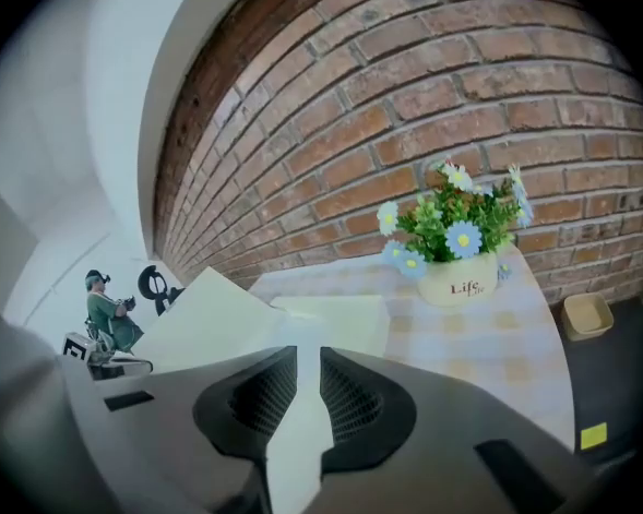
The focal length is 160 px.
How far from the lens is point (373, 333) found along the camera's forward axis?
7.62 inches

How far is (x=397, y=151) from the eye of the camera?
0.257 meters

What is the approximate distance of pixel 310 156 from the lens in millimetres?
325

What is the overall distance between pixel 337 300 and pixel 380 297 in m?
0.072

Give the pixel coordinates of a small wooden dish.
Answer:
(583, 312)

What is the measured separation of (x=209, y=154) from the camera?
1.358 feet

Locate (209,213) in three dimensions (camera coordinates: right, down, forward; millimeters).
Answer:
(-470, -189, 600)

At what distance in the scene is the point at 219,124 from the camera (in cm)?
33.8

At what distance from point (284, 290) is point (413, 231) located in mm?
415

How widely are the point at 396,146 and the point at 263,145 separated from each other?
29.5 cm

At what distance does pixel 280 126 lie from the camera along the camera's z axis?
0.989 ft

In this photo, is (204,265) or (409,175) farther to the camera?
(204,265)

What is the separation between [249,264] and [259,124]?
1.801ft

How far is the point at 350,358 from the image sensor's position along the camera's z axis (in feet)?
0.293

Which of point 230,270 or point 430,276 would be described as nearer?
point 430,276

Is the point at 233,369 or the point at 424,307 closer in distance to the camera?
the point at 233,369

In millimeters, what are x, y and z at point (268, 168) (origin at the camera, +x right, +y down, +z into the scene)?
(-133, -225, 379)

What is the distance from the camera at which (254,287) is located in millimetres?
649
